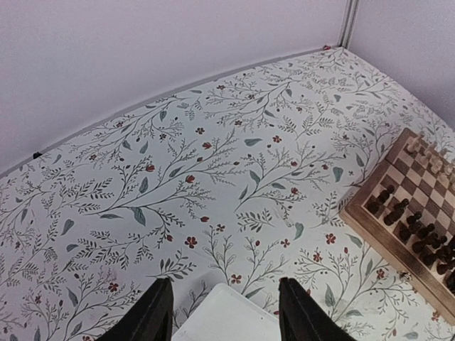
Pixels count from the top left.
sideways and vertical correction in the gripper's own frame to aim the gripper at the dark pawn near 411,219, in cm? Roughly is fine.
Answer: It's 28 centimeters right and 11 centimeters down.
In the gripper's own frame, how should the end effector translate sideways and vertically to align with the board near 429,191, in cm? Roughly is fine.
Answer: It's 36 centimeters right and 9 centimeters down.
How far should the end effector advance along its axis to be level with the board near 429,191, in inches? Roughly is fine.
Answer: Looks like 8 inches.
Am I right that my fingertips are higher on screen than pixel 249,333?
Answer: Yes.
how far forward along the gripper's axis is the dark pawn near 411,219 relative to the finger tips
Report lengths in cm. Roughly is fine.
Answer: I'd say 16 centimeters.
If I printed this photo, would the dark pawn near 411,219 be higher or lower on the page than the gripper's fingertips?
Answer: The dark pawn near 411,219 is higher in the photo.
